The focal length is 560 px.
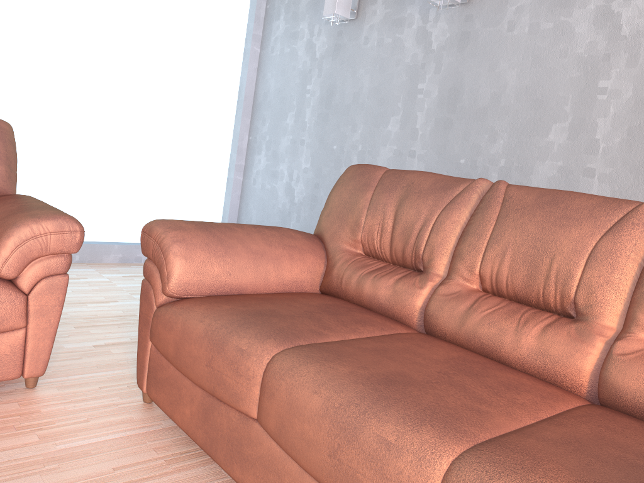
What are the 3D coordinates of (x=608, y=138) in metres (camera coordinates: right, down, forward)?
(1.27, -0.46, 2.47)

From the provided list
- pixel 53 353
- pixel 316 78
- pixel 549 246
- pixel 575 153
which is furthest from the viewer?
pixel 316 78

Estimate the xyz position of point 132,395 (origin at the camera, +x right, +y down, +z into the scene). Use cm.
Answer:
(-69, 56, 203)

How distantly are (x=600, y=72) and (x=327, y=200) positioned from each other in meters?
1.37

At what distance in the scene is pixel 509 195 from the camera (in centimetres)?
180

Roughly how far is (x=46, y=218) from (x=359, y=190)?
44.8 inches

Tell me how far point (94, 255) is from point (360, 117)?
6.94ft

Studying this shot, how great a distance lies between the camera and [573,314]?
155 centimetres

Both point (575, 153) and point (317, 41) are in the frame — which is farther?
point (317, 41)

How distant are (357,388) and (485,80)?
2.23 m

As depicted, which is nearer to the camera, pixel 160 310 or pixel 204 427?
pixel 204 427

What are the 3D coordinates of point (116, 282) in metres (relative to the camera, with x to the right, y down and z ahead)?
(-1.31, 0.26, 3.56)

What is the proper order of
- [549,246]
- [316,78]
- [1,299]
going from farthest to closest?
1. [316,78]
2. [1,299]
3. [549,246]

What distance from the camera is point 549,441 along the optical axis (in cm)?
110

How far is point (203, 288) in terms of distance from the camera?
73.4 inches

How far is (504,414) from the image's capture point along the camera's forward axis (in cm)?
121

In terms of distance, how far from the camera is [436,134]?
10.4ft

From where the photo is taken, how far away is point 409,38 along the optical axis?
3.35m

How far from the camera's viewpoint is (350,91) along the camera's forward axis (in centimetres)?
372

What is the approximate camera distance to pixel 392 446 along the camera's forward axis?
3.54 feet

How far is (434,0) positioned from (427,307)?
6.43ft

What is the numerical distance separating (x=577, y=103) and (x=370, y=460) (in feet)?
6.97

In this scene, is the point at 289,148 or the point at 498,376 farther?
the point at 289,148
